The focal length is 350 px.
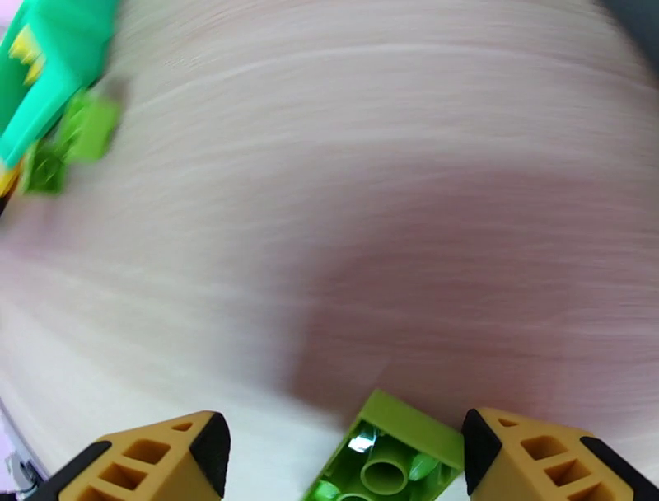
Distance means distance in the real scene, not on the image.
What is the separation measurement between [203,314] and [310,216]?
56mm

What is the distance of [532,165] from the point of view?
0.278ft

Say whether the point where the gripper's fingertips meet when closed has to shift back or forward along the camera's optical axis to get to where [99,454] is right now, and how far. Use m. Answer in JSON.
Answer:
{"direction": "back", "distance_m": 0.035}

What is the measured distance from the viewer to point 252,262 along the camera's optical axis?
0.372 feet

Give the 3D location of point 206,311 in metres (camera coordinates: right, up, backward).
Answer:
(-0.049, -0.019, -0.121)

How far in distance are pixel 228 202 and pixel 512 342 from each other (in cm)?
10.2

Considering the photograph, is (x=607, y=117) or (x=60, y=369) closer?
(x=607, y=117)

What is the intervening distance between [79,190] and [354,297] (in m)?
0.172

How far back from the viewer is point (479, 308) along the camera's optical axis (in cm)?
9.1

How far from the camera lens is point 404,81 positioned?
3.76 inches

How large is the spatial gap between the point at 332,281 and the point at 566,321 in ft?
0.236

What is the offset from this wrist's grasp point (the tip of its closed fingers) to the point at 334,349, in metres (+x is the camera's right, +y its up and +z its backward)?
(-0.004, 0.021, -0.015)

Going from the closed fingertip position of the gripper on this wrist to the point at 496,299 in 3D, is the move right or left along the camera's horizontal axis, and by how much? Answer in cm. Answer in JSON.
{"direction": "right", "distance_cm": 4.1}

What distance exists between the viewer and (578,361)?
0.081 meters

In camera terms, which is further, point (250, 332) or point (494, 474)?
point (250, 332)

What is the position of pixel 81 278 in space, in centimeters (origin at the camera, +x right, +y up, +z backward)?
(-14.6, -1.1, -15.2)

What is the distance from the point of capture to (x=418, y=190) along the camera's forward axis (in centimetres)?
9.6

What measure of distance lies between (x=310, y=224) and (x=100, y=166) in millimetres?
130

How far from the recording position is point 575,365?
8.1 cm

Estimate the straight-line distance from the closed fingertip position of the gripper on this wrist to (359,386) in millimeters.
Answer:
16

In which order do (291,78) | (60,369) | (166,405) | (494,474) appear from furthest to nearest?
(60,369) > (166,405) > (291,78) > (494,474)

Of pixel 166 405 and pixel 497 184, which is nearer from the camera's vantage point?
pixel 497 184

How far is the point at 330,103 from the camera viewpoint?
10.3cm

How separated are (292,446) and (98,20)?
26.3 centimetres

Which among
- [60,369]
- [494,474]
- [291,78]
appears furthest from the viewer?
[60,369]

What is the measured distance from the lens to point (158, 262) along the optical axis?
0.422ft

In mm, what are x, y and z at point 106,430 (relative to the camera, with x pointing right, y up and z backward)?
(-145, -106, -154)
